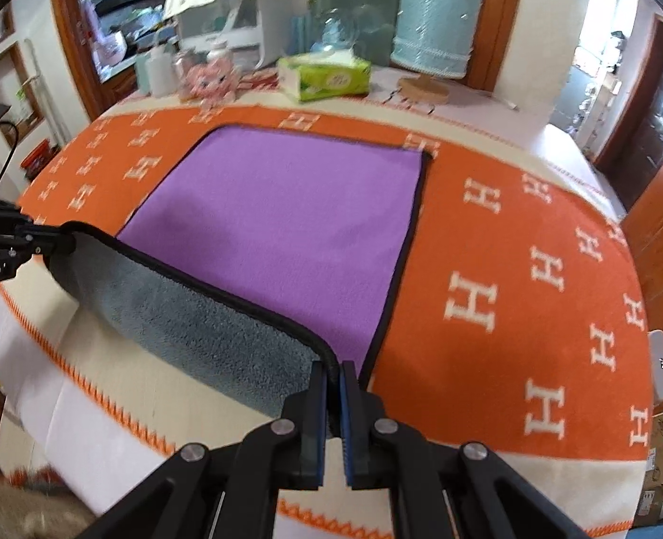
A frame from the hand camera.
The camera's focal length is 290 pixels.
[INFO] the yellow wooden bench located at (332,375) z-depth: Can't see any yellow wooden bench
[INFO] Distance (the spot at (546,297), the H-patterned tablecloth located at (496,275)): 61 millimetres
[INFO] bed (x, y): Not in frame
